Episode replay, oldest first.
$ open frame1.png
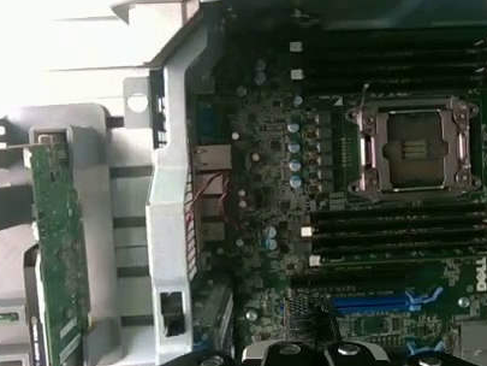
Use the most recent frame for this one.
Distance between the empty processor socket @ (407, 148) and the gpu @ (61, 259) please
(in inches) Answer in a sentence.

I'd say 10.2 inches.

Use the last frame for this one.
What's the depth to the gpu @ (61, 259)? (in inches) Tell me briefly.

About 13.1 inches from the camera.

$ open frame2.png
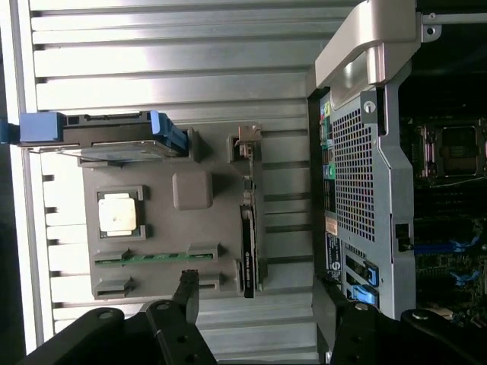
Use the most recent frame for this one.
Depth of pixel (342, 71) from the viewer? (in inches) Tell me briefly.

Depth: 10.4 inches.

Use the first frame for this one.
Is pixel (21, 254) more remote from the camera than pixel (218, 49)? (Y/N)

Y

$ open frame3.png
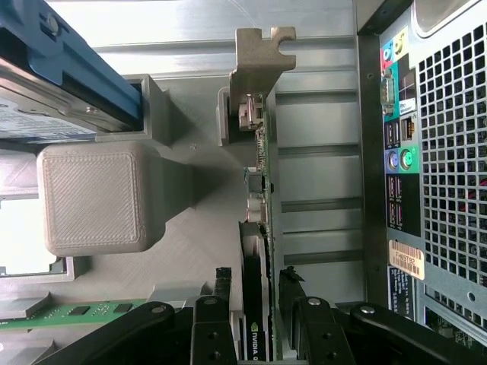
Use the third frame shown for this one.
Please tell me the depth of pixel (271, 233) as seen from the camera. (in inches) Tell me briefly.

Depth: 5.4 inches.

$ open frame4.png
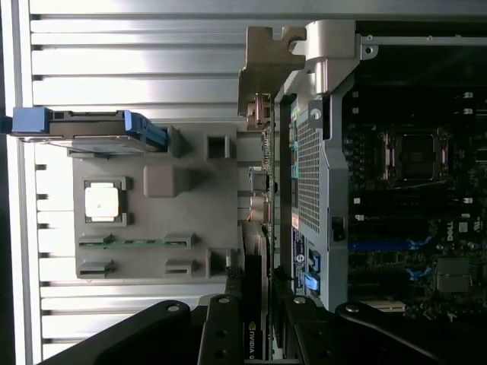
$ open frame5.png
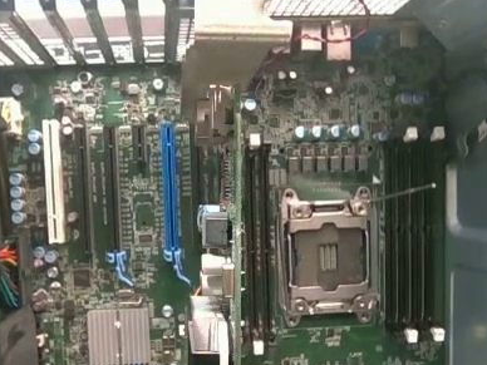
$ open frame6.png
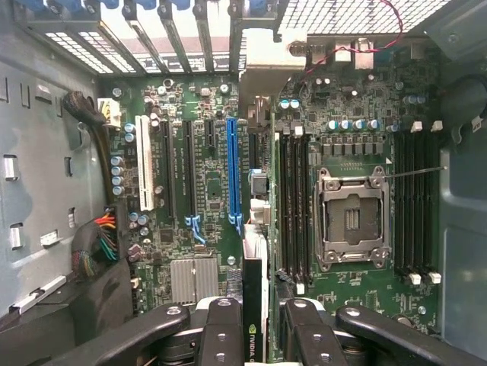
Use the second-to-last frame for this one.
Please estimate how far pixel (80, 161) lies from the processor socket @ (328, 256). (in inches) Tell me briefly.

Somewhere around 7.6 inches.

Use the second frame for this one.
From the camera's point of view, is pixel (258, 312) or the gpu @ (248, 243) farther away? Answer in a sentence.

Pixel (258, 312), it's more distant.

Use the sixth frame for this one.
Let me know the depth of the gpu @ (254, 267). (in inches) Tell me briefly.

Somewhere near 4.9 inches.

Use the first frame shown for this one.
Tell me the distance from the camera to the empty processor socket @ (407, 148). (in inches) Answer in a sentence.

It's roughly 13.7 inches from the lens.

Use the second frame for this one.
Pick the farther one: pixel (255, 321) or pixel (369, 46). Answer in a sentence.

Pixel (255, 321) is further.

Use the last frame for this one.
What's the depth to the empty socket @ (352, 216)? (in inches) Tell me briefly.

11.6 inches from the camera.

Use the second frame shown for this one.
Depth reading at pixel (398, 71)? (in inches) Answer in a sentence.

That's 8.3 inches.

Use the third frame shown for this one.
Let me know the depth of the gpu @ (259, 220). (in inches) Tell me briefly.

5.8 inches from the camera.

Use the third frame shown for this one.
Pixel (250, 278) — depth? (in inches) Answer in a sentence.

It's about 5.5 inches away.

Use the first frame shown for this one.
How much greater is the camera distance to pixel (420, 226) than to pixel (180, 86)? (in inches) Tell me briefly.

Roughly 5.0 inches.

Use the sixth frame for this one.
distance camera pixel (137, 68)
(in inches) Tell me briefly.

Approximately 10.2 inches.

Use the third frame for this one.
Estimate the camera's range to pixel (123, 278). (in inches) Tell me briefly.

Depth: 8.4 inches.

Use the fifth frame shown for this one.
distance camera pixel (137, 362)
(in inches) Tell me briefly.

Around 13.5 inches.

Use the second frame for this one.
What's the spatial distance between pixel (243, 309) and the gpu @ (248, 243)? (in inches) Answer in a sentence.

I'd say 5.1 inches.

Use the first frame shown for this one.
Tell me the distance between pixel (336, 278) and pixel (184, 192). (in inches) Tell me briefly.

Estimated: 7.3 inches.

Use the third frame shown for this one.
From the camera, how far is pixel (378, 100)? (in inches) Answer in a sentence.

It's about 8.0 inches away.

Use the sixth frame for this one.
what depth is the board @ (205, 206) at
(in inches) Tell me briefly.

Roughly 11.4 inches.

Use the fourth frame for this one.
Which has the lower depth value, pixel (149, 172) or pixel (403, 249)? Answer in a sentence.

The nearer one is pixel (149, 172).

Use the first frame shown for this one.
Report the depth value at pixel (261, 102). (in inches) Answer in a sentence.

The depth is 14.0 inches.

